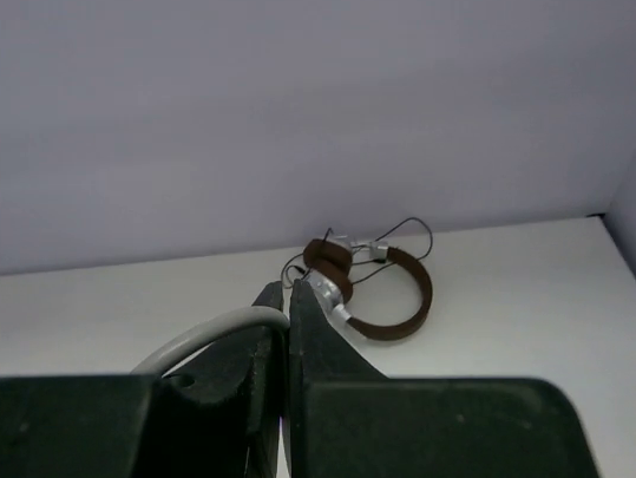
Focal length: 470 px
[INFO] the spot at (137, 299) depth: 748 millimetres
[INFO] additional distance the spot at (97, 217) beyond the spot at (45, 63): 197 millimetres
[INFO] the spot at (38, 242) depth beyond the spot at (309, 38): 250 millimetres
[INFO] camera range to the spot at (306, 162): 664 millimetres
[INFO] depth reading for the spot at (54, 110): 590 millimetres
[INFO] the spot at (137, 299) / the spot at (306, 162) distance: 355 millimetres
